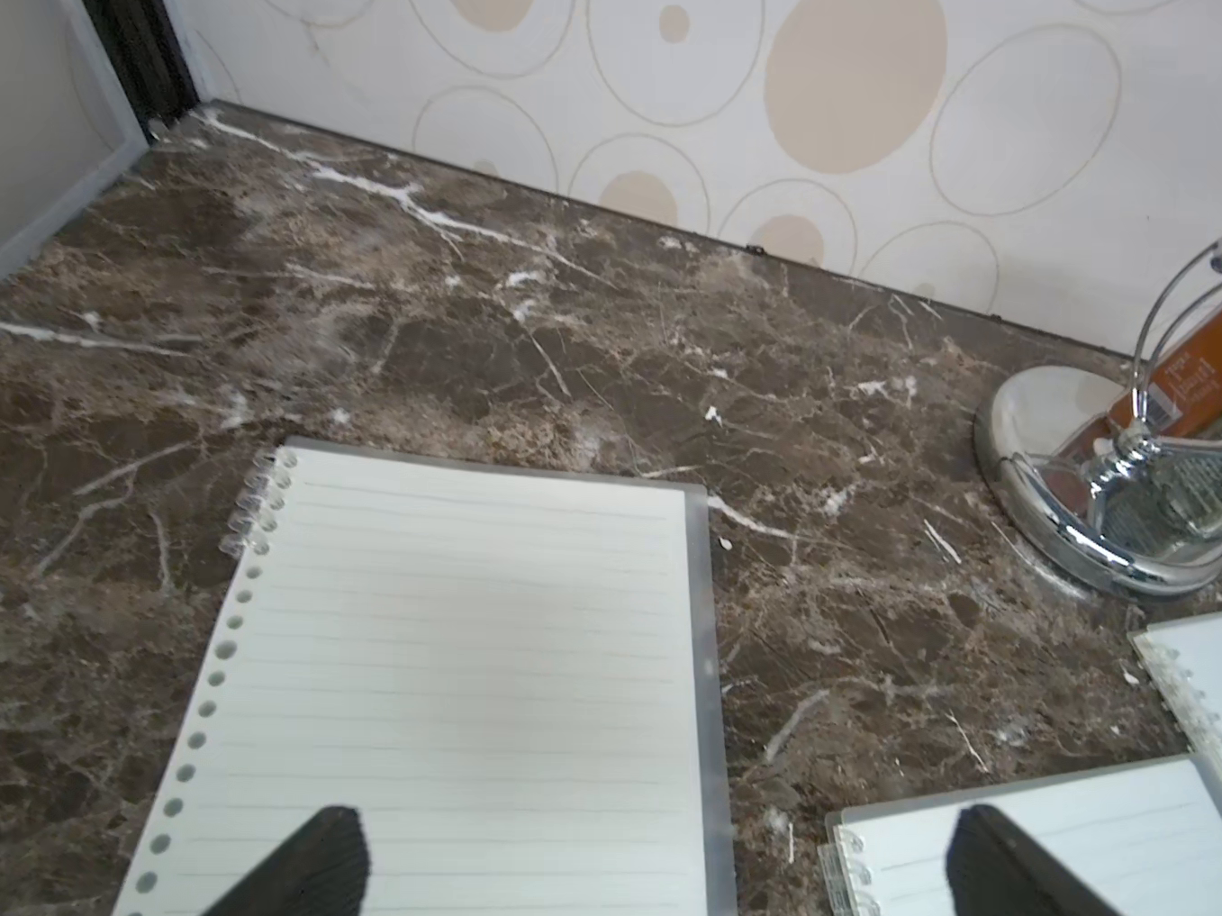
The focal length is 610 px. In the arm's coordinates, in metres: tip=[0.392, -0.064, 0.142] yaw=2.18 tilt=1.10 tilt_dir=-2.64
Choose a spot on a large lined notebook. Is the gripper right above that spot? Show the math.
Large lined notebook: at (457, 673)
Where the gripper would land: (567, 904)
Offset right in the image ≈ -0.048 m
Offset up in the image ≈ 0.070 m
Image right, in the arm's axes = (cos(yaw), sin(yaw)) = (cos(2.18), sin(2.18)) = (-0.572, 0.820)
Image up, in the arm's axes = (-sin(yaw), cos(yaw)) = (-0.820, -0.572)
Move = offset right × image right + offset up × image up = -0.048 × (-0.572, 0.820) + 0.070 × (-0.820, -0.572) = (-0.030, -0.079) m
Goal = tip + move = (0.392, -0.064) + (-0.030, -0.079) = (0.362, -0.143) m
Length of the move = √((-0.030)² + (-0.079)²) = 0.085 m
Lined up (within 0.02 m)? 0.085 ≥ 0.02, so no
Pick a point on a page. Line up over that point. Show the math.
Page: at (1130, 827)
Where the gripper would land: (567, 904)
Offset right in the image ≈ 0.230 m
Offset up in the image ≈ 0.027 m
Image right, in the arm's axes = (cos(yaw), sin(yaw)) = (cos(2.18), sin(2.18)) = (-0.572, 0.820)
Image up, in the arm's axes = (-sin(yaw), cos(yaw)) = (-0.820, -0.572)
Move = offset right × image right + offset up × image up = 0.230 × (-0.572, 0.820) + 0.027 × (-0.820, -0.572) = (-0.154, 0.173) m
Goal = tip + move = (0.392, -0.064) + (-0.154, 0.173) = (0.238, 0.109) m
Length of the move = √((-0.154)² + 0.173²) = 0.232 m
Lined up to begin with (within 0.02 m)? 0.232 ≥ 0.02, so no
